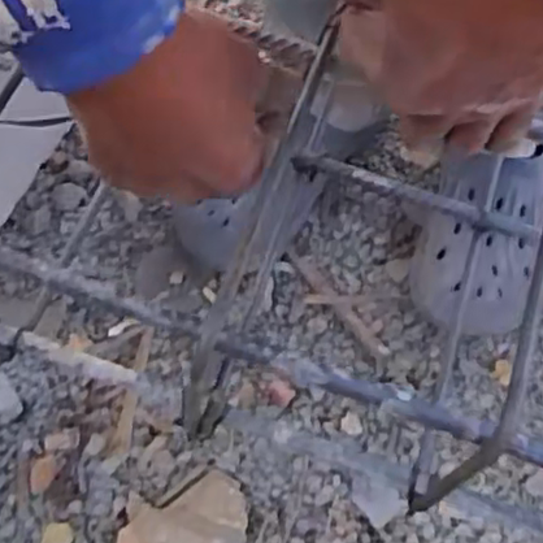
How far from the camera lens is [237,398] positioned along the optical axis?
0.648 meters

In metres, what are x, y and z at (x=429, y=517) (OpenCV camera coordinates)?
(0.113, 0.176, 0.619)

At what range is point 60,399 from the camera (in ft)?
2.105

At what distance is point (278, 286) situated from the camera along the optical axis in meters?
0.696

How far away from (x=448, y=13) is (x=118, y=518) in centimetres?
43.1

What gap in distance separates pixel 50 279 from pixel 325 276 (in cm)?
37.5

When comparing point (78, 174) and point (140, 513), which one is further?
point (78, 174)

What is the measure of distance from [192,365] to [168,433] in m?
0.056

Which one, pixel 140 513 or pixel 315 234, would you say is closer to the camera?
pixel 140 513

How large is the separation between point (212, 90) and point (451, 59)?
10.0 cm

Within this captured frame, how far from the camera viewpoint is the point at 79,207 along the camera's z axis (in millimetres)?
722

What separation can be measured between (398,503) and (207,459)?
14.2 centimetres

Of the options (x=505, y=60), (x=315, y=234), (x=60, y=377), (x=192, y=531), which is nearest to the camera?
(x=505, y=60)

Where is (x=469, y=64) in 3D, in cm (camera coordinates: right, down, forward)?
(7.5, -7.8, 31.5)

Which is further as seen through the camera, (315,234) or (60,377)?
(315,234)

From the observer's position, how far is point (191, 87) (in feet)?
1.144

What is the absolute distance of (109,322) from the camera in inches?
26.22

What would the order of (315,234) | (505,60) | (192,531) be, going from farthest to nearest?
(315,234)
(192,531)
(505,60)

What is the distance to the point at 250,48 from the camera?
0.359 metres

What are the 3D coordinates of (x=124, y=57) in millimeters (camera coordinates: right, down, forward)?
(-53, -77, 301)

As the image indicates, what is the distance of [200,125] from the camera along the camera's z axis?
1.154ft

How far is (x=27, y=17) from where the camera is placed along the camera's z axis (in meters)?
0.278

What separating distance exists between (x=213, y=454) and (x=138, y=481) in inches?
2.23
